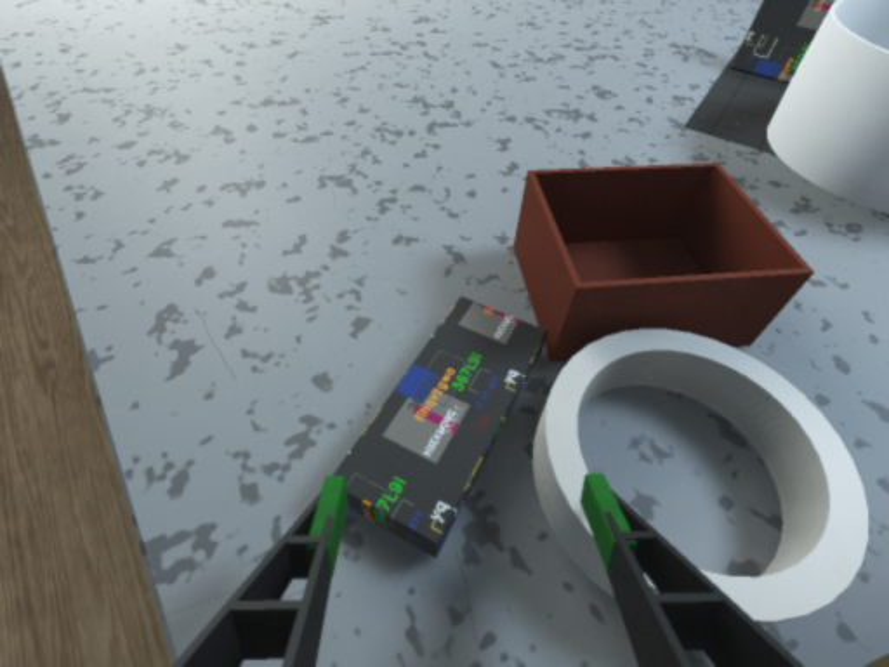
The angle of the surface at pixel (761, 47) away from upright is 28 deg.
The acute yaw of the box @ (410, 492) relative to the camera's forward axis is 26 deg.
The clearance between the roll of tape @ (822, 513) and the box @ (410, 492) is 1 centimeter.
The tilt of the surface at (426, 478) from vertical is 90 deg.
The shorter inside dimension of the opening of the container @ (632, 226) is 7 centimeters.
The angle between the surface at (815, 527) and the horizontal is 90 deg.
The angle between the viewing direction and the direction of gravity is 39 deg.
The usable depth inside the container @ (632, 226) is 4 centimeters.
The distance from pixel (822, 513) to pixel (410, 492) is 12 centimeters.
